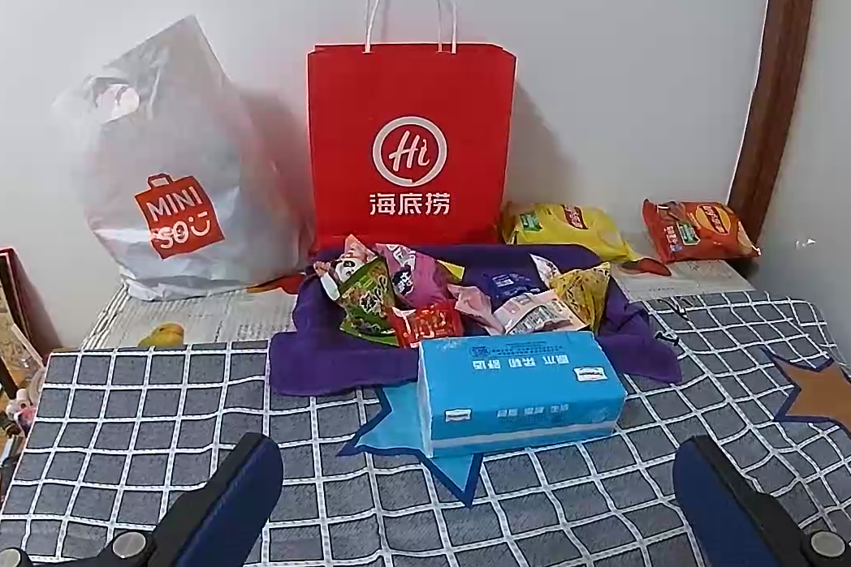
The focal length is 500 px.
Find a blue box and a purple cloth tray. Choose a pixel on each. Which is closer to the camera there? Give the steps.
Blue box: pixel (488, 393), depth ≈ 36.3 cm
Purple cloth tray: pixel (317, 360), depth ≈ 41.1 cm
Depths: 36.3 < 41.1
Answer: blue box
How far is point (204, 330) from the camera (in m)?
0.486
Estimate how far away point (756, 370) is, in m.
0.486
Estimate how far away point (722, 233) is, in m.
0.720
